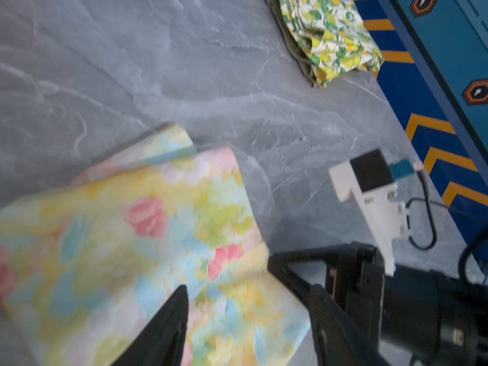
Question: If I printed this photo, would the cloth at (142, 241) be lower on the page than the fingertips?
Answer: No.

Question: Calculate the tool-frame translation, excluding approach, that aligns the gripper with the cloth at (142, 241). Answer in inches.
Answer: It's 3.5 inches to the left and 1.2 inches down in the gripper's frame.

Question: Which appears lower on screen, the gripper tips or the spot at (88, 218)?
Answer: In the image, the gripper tips appear lower than the spot at (88, 218).

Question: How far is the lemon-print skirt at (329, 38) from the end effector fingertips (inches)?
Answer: It measures 13.7 inches.

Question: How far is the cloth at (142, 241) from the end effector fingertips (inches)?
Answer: It measures 4.6 inches.

